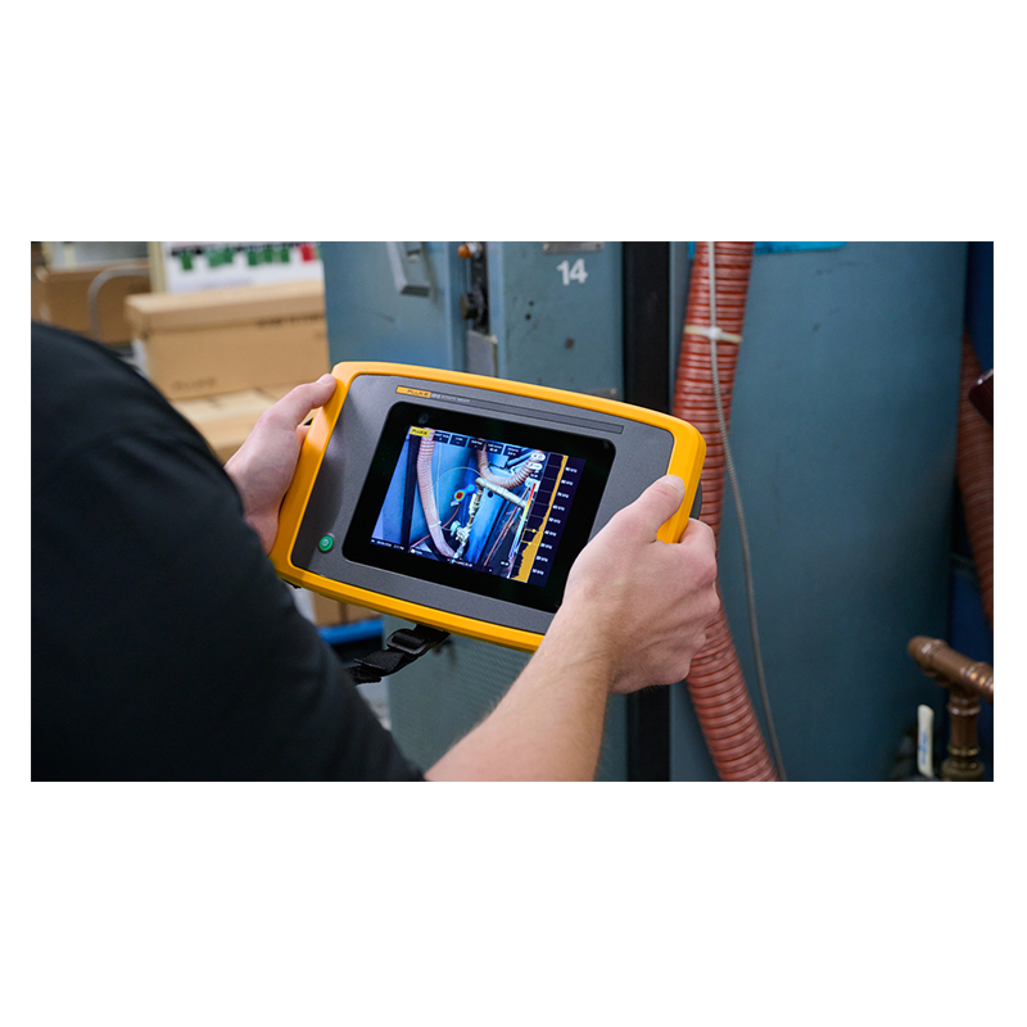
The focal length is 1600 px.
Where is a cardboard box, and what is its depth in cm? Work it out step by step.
Pixel: (231, 338)
Opposite edges: (134, 343), (326, 333)
Apparent size = √((326 − 134)² + (343 − 333)²) = 192 px
Real size ≈ 27.7 cm
Distance from the camera = focal length × real size ÷ apparent size = 1600 × 27.7 ÷ 192 = 230.8 cm
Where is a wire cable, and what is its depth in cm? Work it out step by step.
Pixel: (743, 535)
Opposite edges: (713, 243), (782, 778)
Apparent size = √((782 − 713)² + (778 − 243)²) = 539 px
Real size ≈ 48.4 cm
Distance from the camera = focal length × real size ÷ apparent size = 1600 × 48.4 ÷ 539 = 143.7 cm
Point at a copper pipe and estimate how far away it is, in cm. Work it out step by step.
Pixel: (959, 704)
Opposite edges: (939, 638), (975, 779)
Apparent size = √((975 − 939)² + (779 − 638)²) = 146 px
Real size ≈ 14.0 cm
Distance from the camera = focal length × real size ÷ apparent size = 1600 × 14.0 ÷ 146 = 153.4 cm
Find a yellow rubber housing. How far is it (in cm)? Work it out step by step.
Pixel: (433, 616)
Opposite edges: (279, 528), (702, 439)
Apparent size = √((702 − 279)² + (528 − 439)²) = 432 px
Real size ≈ 30.6 cm
Distance from the camera = focal length × real size ÷ apparent size = 1600 × 30.6 ÷ 432 = 113.3 cm
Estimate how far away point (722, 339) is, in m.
1.423
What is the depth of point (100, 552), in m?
0.881
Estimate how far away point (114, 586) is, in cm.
88.2
